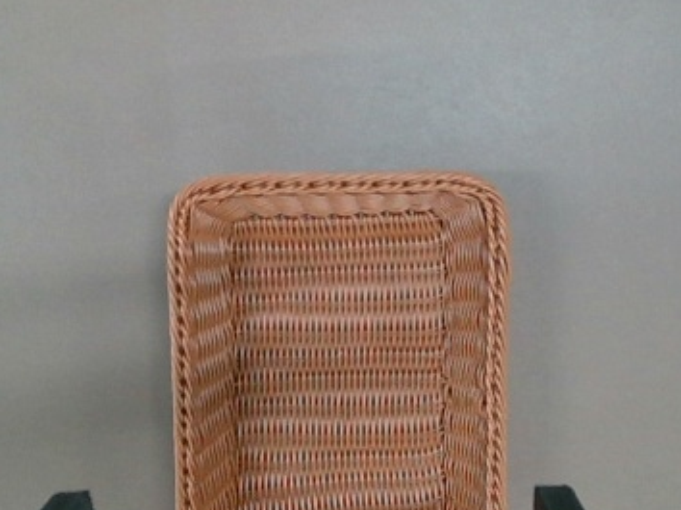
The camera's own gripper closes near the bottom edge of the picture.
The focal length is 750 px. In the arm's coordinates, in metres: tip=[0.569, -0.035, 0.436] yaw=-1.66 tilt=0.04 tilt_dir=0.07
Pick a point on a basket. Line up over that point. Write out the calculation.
Basket: at (337, 401)
Spot straight below the gripper: (349, 265)
Gap right in the picture ≈ -0.010 m
Gap up in the picture ≈ -0.109 m
Picture right, in the arm's axes = (cos(yaw), sin(yaw)) = (cos(-1.66), sin(-1.66)) = (-0.089, -0.996)
Picture up, in the arm's axes = (-sin(yaw), cos(yaw)) = (0.996, -0.089)
Move = gap right × picture right + gap up × picture up = -0.010 × (-0.089, -0.996) + (-0.109) × (0.996, -0.089) = (-0.108, 0.020) m
New position = tip + move = (0.569, -0.035) + (-0.108, 0.020) = (0.461, -0.015) m
Length of the move = √((-0.108)² + 0.020²) = 0.110 m
Already lined up (within 0.02 m)? 0.110 ≥ 0.02, so no
